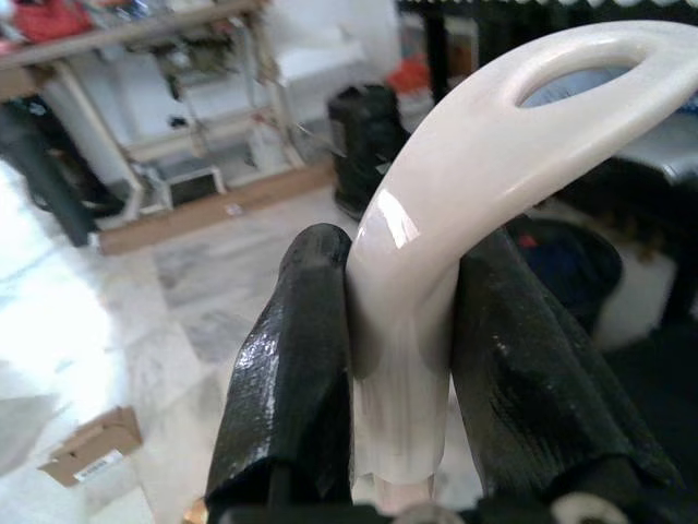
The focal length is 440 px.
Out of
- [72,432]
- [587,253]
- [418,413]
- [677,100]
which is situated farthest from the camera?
[72,432]

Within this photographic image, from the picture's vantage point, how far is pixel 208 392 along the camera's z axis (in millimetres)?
1057

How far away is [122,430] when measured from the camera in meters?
0.94

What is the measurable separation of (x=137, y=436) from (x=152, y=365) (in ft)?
0.76

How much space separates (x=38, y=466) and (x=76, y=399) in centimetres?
24.5

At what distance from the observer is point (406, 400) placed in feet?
0.28

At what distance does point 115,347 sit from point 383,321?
138.3cm

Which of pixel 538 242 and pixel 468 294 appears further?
pixel 538 242

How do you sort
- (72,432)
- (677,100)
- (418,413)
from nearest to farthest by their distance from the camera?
(677,100), (418,413), (72,432)

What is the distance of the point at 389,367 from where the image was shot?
79mm

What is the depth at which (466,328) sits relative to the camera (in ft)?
0.22

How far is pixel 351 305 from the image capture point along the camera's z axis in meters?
0.08

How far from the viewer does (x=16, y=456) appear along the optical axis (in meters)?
1.01

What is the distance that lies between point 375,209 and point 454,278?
17 millimetres

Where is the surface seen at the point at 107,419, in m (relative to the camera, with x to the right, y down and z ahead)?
(-0.549, 0.372, 0.997)

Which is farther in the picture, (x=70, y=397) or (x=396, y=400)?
(x=70, y=397)

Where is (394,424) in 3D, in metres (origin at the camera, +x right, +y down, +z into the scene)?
(0.010, 0.035, 0.092)

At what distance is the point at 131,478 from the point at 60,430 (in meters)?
0.28

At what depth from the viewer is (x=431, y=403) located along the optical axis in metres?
0.09

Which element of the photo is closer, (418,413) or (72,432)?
(418,413)

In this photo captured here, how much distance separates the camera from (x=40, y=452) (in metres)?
1.01

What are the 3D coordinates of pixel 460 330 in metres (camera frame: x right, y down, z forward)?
(0.018, 0.012, 0.071)

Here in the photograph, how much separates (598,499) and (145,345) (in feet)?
4.37
